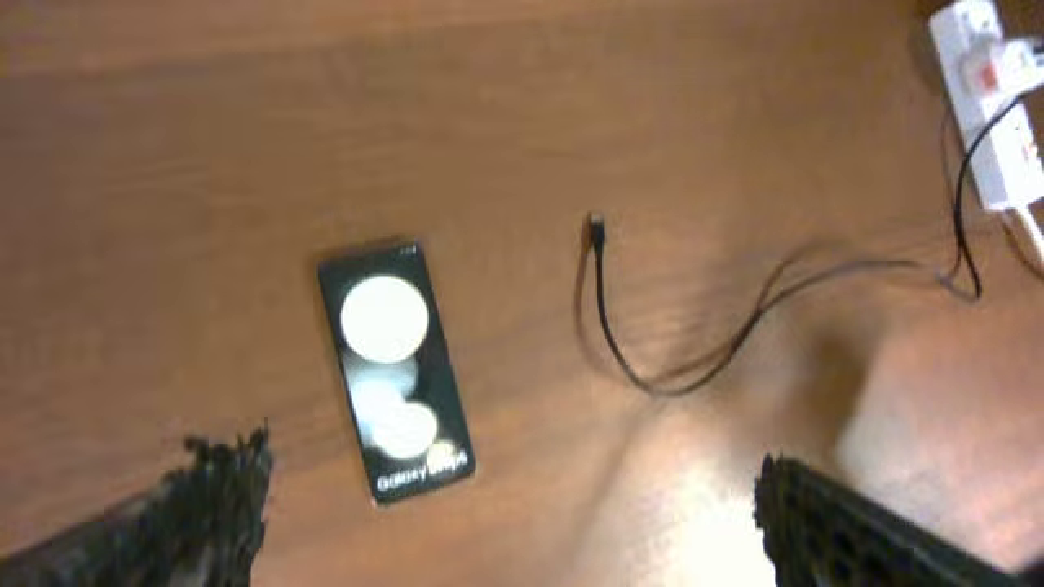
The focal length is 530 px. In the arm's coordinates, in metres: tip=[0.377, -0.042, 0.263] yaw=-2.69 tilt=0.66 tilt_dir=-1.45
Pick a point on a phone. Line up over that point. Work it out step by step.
Phone: at (397, 372)
Where the gripper would land: (420, 405)
Gap right in the image ≈ -0.016 m
Gap up in the image ≈ 0.022 m
Image right, in the arm's axes = (cos(yaw), sin(yaw)) = (cos(-2.69), sin(-2.69)) = (-0.900, -0.436)
Image up, in the arm's axes = (-sin(yaw), cos(yaw)) = (0.436, -0.900)
Move = gap right × image right + gap up × image up = -0.016 × (-0.900, -0.436) + 0.022 × (0.436, -0.900) = (0.024, -0.013) m
New position = tip + move = (0.377, -0.042) + (0.024, -0.013) = (0.401, -0.055) m
Distance to move = √(0.024² + (-0.013)²) = 0.027 m
Lined up to begin with (within 0.02 m)? 0.027 ≥ 0.02, so no
